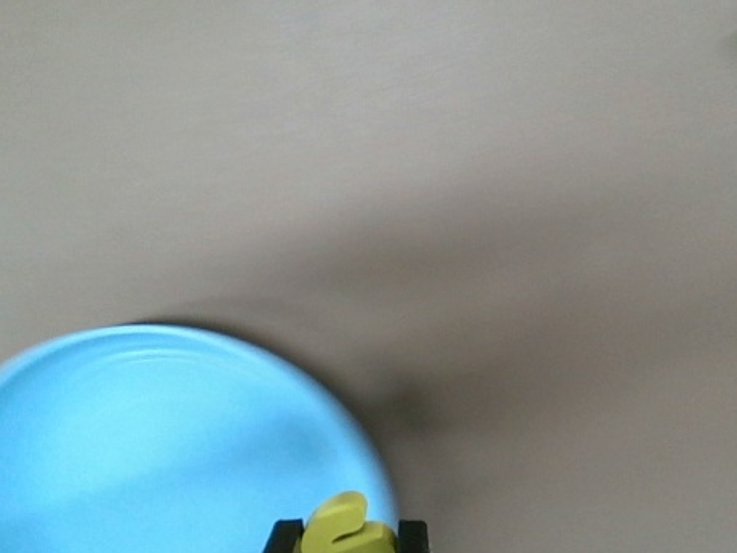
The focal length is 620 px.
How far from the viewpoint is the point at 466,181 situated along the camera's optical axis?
0.259 meters

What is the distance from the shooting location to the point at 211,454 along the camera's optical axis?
0.278 meters

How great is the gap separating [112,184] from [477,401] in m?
0.183

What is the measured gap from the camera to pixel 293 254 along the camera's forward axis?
0.266m

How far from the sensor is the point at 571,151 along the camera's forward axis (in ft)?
0.841

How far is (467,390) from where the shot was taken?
0.907ft

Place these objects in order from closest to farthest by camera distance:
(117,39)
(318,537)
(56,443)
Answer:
1. (318,537)
2. (117,39)
3. (56,443)

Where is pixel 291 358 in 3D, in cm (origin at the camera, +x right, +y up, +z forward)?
(-3.4, -3.7, 27.5)

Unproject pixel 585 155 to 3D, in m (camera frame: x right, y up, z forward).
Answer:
(0.090, 0.049, 0.257)

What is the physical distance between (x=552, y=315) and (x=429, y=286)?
5.6 cm

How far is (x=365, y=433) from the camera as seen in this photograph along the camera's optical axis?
0.281 meters

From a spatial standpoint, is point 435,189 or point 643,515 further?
point 643,515

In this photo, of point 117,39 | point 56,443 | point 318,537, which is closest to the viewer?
point 318,537

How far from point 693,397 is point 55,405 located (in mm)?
286

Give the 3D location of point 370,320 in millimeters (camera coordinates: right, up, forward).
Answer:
(1, -20, 271)

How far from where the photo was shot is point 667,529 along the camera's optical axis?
0.288m

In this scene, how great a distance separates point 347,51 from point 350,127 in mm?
29

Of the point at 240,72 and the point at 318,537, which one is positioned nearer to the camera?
the point at 318,537

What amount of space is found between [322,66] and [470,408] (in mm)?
159

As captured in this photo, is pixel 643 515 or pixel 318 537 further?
pixel 643 515

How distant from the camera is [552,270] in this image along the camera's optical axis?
266mm

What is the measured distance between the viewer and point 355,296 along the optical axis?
0.883 feet

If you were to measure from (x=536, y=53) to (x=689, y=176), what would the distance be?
0.082 meters
